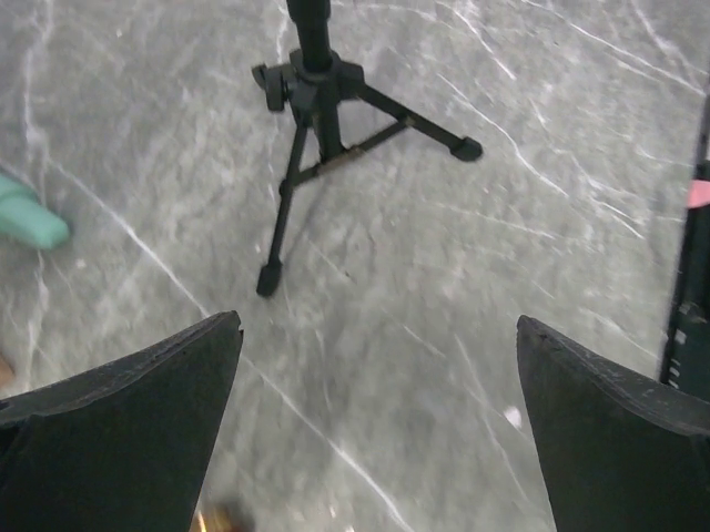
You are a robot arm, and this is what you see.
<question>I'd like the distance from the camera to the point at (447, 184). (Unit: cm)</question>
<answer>31.7 cm</answer>
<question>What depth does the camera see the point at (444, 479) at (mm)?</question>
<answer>249 mm</answer>
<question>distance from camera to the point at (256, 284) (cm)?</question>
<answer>29.7 cm</answer>
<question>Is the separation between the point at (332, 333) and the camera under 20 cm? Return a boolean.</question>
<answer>false</answer>
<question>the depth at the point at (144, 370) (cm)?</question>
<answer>10.0 cm</answer>
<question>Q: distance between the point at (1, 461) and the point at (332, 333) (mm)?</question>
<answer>222 mm</answer>
